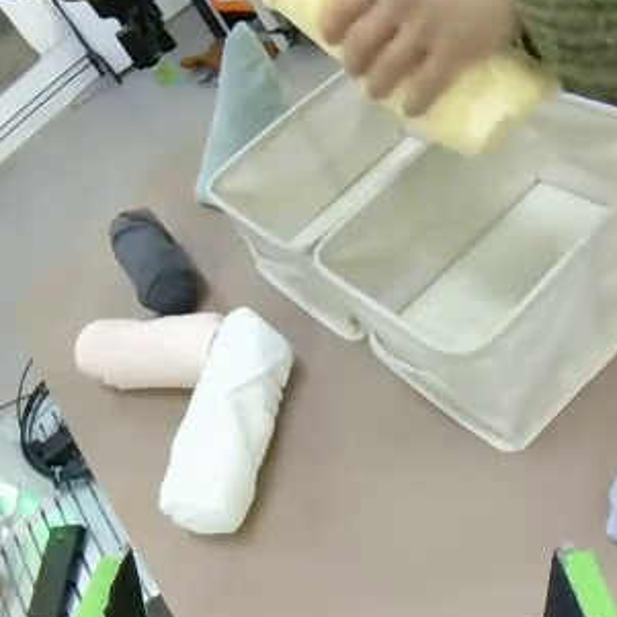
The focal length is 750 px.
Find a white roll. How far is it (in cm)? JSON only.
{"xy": [208, 492], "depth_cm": 65.1}
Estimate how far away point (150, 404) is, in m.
0.858
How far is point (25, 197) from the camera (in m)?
3.583
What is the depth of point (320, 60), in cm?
306.2
